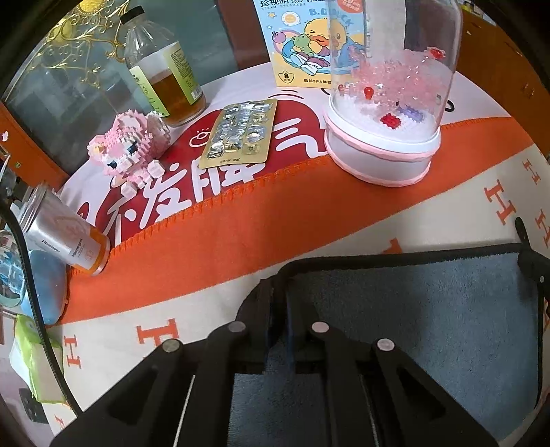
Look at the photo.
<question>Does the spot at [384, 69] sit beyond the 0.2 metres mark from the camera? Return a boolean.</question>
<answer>false</answer>
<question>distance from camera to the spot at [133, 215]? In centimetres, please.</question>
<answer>19.8 centimetres</answer>
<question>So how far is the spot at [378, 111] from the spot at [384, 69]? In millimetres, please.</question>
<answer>35 millimetres</answer>
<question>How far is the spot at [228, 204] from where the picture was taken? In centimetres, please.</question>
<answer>17.4 centimetres</answer>
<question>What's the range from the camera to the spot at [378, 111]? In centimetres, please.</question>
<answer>11.9 centimetres</answer>
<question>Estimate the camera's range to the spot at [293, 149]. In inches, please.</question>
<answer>7.4 inches</answer>
